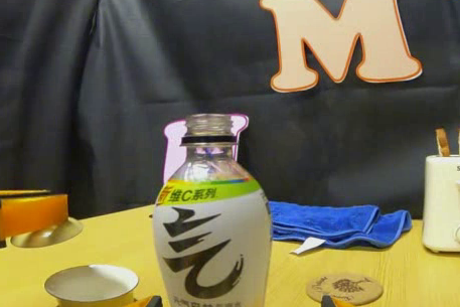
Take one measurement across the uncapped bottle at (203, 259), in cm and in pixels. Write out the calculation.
Actual size ≈ 5.5 cm
Endpoints: (158, 262), (270, 257)
Size in the image = √((270 - 158)² + (262 - 257)²) = 112 px
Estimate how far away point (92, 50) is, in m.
1.01
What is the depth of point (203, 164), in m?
0.15
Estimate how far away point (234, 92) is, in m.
0.85
